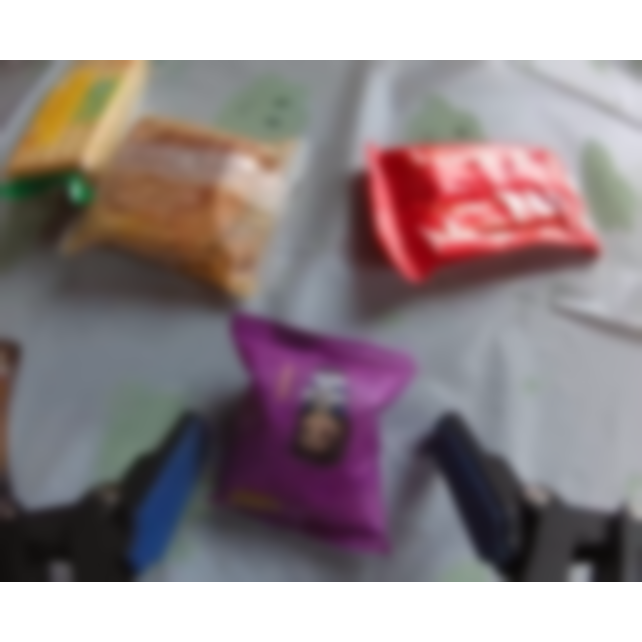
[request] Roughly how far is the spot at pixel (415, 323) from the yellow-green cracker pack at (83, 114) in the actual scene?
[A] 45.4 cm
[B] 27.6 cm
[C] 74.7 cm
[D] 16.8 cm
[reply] D
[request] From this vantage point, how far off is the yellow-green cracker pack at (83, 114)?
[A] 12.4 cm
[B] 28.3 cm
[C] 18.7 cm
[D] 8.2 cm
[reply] A
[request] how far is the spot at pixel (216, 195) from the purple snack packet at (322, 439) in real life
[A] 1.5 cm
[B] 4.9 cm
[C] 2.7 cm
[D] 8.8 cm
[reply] D
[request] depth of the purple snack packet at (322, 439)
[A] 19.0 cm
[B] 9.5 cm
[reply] B
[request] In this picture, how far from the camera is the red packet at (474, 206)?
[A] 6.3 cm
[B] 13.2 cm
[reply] B
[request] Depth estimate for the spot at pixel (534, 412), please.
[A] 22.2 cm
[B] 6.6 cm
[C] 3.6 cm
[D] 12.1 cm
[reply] D
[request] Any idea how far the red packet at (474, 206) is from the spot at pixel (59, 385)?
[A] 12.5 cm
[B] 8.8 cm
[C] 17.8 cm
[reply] C
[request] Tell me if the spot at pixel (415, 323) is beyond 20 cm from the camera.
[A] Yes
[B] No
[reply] B
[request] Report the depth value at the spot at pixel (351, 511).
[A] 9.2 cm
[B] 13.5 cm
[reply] A
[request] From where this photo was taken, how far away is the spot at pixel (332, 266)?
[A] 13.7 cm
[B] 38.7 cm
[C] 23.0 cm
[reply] A
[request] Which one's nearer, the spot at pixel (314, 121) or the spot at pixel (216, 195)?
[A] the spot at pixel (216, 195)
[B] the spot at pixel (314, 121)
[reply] A
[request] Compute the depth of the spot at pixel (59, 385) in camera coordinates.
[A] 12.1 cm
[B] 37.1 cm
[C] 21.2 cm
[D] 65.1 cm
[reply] A
